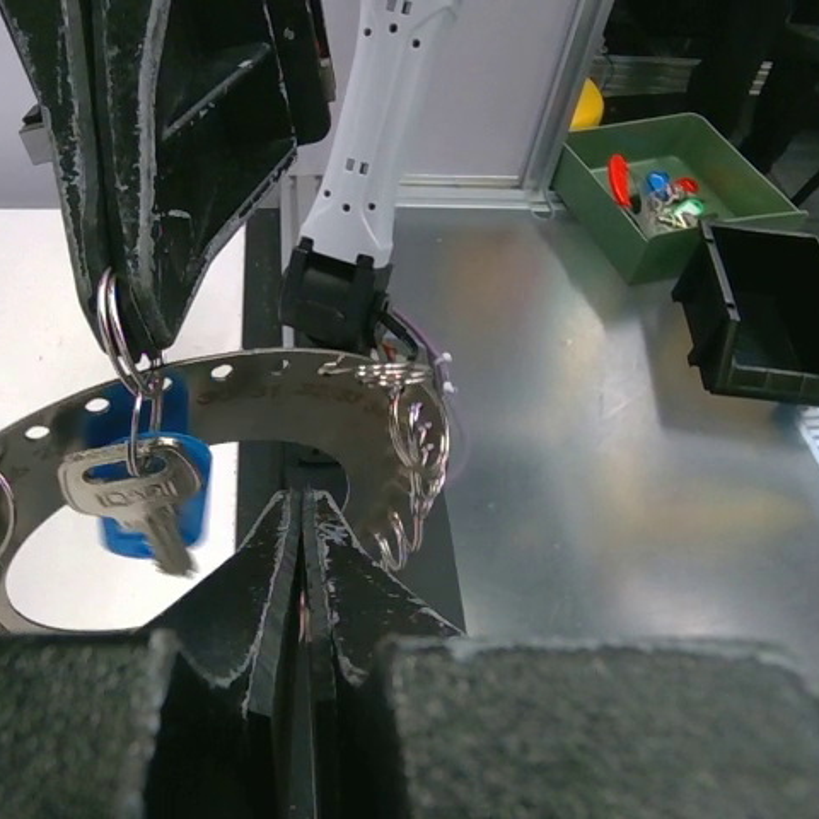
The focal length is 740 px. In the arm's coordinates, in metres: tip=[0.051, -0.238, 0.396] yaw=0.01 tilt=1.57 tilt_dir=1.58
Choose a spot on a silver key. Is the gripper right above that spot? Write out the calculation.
Silver key: pixel (142, 499)
Spot straight below the gripper: below the picture
Gap right in the picture ≈ -0.032 m
Gap up in the picture ≈ -0.003 m
Picture right, in the arm's axes = (cos(yaw), sin(yaw)) = (cos(0.01), sin(0.01)) = (1.000, 0.010)
Picture up, in the arm's axes = (-sin(yaw), cos(yaw)) = (-0.010, 1.000)
Move = gap right × picture right + gap up × picture up = -0.032 × (1.000, 0.010) + (-0.003) × (-0.010, 1.000) = (-0.032, -0.003) m
Goal = tip + move = (0.051, -0.238) + (-0.032, -0.003) = (0.019, -0.241) m
Length of the move = √((-0.032)² + (-0.003)²) = 0.032 m
Lined up (within 0.02 m)? 0.032 ≥ 0.02, so no
